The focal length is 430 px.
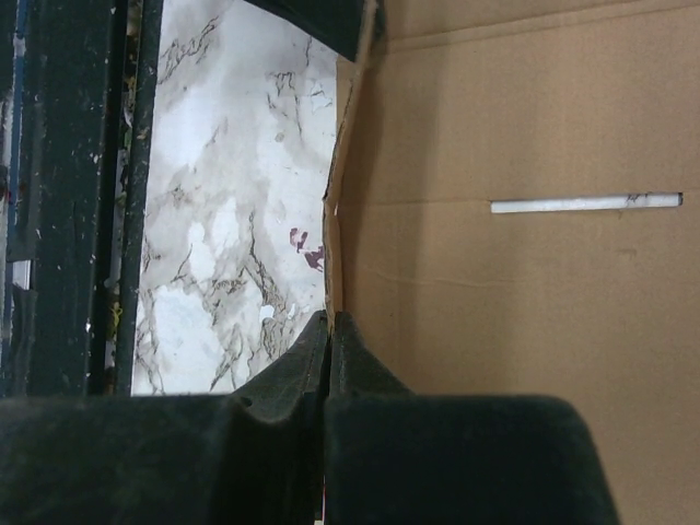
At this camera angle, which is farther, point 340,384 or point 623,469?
point 623,469

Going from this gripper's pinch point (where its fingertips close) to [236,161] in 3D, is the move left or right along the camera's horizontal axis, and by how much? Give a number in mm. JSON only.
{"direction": "left", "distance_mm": 47}

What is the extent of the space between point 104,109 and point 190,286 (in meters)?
0.105

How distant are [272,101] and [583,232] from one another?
13.5 centimetres

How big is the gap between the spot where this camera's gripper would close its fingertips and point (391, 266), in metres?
0.035

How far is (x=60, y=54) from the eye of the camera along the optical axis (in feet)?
0.738

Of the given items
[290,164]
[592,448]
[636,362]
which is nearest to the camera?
[592,448]

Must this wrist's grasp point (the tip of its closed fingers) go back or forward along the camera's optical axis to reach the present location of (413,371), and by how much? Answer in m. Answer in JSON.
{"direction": "forward", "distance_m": 0.020}

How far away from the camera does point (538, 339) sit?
0.154 m

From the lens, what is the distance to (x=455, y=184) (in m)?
0.161

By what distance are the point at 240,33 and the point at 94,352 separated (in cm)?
18.0

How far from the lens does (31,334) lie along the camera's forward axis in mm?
239

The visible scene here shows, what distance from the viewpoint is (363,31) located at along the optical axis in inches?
5.82

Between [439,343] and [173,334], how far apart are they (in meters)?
0.127

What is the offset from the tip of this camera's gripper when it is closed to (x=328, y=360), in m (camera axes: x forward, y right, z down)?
(-0.048, 0.000, 0.003)

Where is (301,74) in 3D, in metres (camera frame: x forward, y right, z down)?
(0.181, -0.022, -0.081)

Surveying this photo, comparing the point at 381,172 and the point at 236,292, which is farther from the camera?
the point at 236,292

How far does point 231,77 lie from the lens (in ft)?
0.629

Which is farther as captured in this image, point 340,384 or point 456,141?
point 456,141

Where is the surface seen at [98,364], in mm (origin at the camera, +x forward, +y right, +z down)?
(232, -139, 54)

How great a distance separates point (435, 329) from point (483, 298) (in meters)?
0.022

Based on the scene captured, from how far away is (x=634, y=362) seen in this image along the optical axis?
145 millimetres

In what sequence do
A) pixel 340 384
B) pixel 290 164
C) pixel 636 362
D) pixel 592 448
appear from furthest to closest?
pixel 290 164
pixel 636 362
pixel 340 384
pixel 592 448

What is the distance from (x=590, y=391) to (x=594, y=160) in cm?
8.1

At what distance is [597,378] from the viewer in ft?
0.489

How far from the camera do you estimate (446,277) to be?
163 millimetres

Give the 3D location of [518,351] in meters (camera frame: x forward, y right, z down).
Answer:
(0.156, 0.061, 0.031)
